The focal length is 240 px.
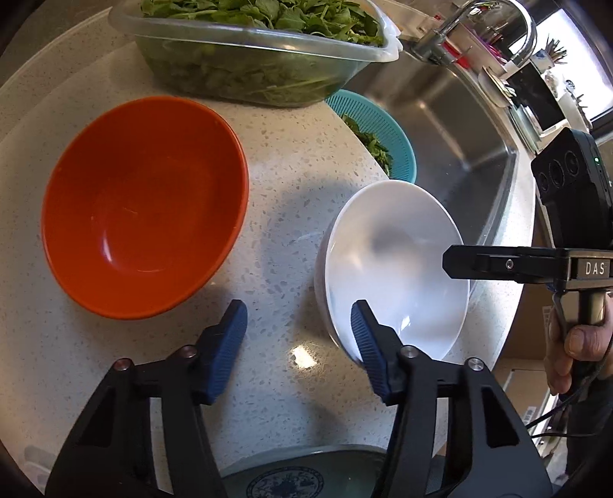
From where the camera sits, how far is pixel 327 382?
0.140 meters

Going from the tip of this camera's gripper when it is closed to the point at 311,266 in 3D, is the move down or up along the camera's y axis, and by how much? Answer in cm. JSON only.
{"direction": "up", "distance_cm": 2.6}

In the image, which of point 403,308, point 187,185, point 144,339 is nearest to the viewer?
point 144,339

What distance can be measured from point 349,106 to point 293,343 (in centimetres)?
49.0

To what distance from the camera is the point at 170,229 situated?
13.0cm

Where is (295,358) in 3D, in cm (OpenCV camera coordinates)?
(-0.3, 6.4, 13.7)

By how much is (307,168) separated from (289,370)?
0.452 ft

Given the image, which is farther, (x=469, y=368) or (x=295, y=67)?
(x=295, y=67)

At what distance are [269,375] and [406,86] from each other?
0.776 metres

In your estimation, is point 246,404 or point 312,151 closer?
point 246,404

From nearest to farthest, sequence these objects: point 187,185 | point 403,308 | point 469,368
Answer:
point 469,368, point 187,185, point 403,308

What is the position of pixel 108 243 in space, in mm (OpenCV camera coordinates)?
(-121, -6, 115)

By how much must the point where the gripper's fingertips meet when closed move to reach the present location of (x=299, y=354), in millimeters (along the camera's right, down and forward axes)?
(-1, 28, 8)

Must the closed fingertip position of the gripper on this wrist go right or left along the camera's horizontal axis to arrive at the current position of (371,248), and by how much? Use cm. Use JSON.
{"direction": "right", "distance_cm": 4.9}

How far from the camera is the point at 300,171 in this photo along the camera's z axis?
0.541 feet

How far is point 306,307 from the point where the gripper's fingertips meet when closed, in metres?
0.017

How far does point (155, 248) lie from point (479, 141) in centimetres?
90.2

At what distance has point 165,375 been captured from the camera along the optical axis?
0.062 m

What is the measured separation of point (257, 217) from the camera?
14.8 cm

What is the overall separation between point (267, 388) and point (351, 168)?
0.170 m

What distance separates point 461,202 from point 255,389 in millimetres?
640

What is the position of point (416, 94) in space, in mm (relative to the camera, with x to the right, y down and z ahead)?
(381, -528, 597)

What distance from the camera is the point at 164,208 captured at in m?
0.131

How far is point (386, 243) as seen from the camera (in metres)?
0.163

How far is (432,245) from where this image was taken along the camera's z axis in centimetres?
16.0

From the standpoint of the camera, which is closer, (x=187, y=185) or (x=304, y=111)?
(x=187, y=185)

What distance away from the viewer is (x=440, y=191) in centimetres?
56.6
